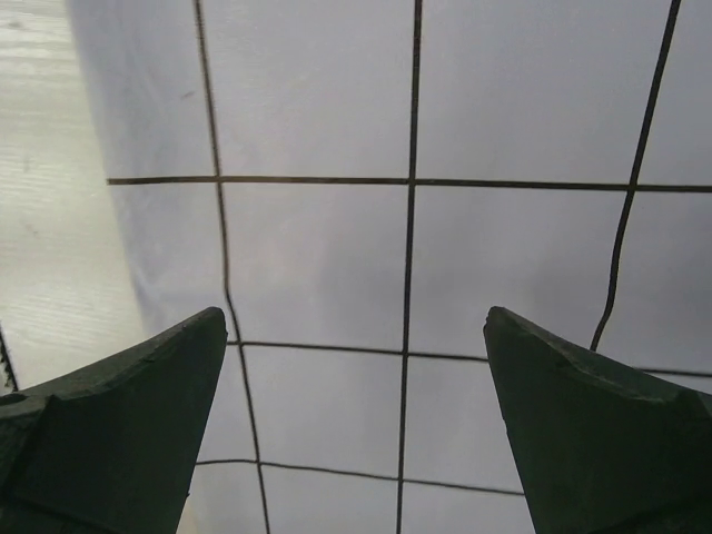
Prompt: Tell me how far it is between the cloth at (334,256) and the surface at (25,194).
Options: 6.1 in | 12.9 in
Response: 6.1 in

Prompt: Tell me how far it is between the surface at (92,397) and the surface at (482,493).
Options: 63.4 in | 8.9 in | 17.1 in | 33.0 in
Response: 8.9 in

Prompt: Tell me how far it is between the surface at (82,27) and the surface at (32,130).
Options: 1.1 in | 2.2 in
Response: 2.2 in

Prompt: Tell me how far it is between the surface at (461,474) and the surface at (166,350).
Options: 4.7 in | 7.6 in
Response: 7.6 in

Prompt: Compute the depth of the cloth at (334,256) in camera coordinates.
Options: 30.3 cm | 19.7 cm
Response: 19.7 cm

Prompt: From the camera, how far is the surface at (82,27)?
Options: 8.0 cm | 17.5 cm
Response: 17.5 cm

